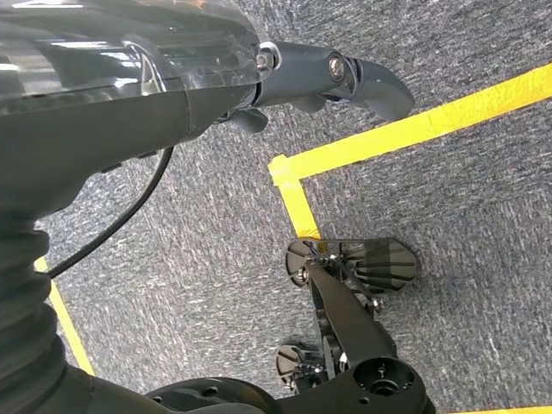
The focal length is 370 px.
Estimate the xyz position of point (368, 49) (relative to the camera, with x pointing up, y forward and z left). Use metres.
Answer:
(0.250, 0.586, -0.148)

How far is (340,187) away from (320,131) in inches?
4.04

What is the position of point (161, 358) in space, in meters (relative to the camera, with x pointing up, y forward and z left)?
(-0.353, 0.870, 0.266)

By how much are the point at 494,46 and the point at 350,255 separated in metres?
0.393

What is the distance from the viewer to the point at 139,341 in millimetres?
879

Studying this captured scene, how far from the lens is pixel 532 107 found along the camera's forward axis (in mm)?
532

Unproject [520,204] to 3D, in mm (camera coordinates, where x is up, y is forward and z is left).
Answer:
(3, 564, -383)

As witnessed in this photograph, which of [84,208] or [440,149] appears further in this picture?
[84,208]

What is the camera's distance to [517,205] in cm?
56.6

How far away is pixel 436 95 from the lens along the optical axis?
0.568 m

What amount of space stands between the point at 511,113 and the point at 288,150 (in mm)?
354

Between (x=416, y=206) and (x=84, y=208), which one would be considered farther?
(x=84, y=208)

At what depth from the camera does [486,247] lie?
0.594m

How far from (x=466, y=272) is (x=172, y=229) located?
56.4 cm

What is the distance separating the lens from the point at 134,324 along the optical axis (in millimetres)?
873

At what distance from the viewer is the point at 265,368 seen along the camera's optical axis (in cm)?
78.6

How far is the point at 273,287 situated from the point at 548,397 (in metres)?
0.519

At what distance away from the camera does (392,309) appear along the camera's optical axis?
66.8 centimetres

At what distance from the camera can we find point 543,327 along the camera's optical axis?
1.945 feet

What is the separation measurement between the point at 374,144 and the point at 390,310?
0.987 ft

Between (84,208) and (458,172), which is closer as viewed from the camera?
(458,172)
